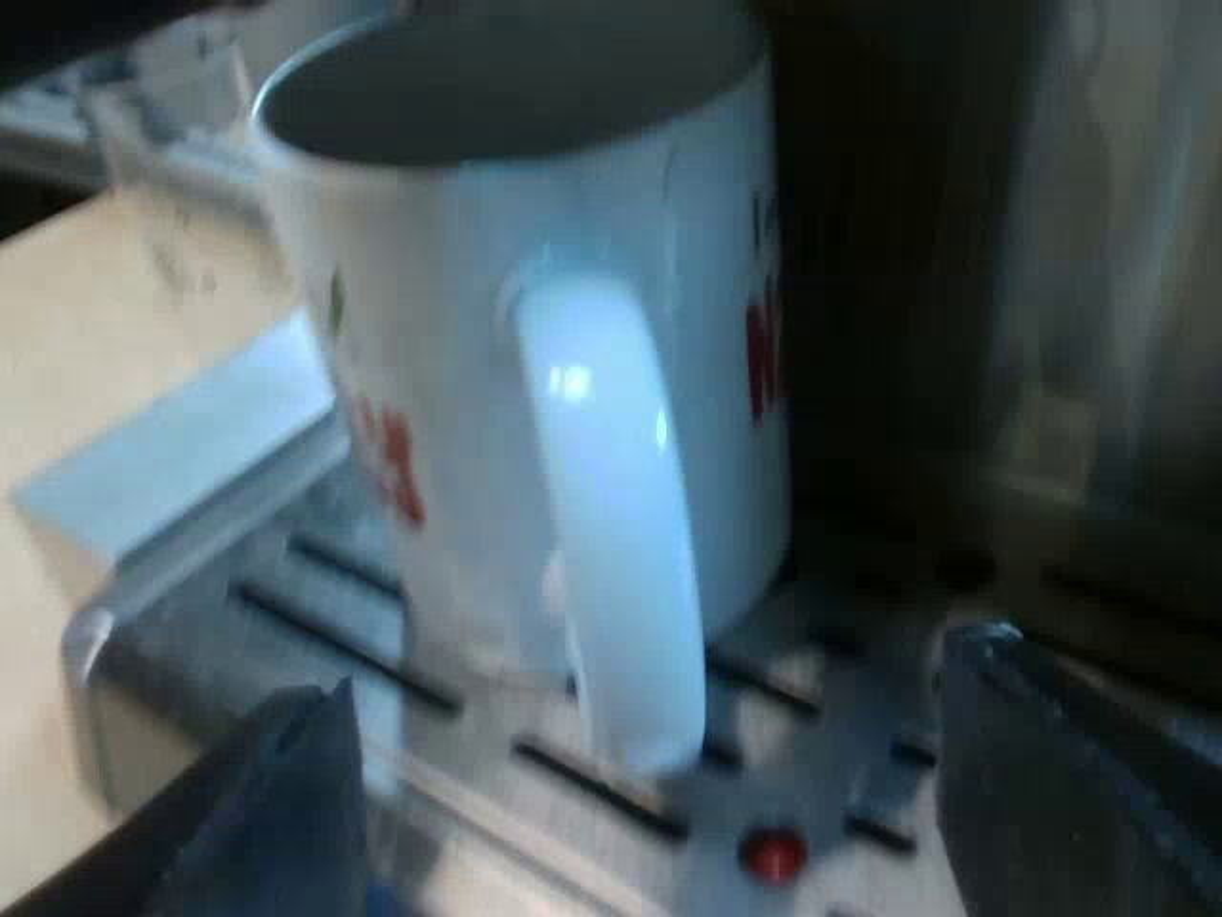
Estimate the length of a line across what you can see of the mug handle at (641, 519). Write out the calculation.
True span ≈ 1.6 cm
Opposite edges: (556, 533), (688, 512)
Span in pixels = √((688 − 556)² + (533 − 512)²) = 134 px
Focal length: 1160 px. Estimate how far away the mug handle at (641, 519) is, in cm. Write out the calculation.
Depth = focal length × true span / span in pixels = 1160 × 1.6 / 134 = 13.9 cm
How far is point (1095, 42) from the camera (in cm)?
17.7
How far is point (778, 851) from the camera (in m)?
0.174
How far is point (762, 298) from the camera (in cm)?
18.6
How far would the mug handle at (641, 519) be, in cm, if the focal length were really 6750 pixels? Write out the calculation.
Depth = focal length × true span / span in pixels = 6750 × 1.6 / 134 = 80.6 cm
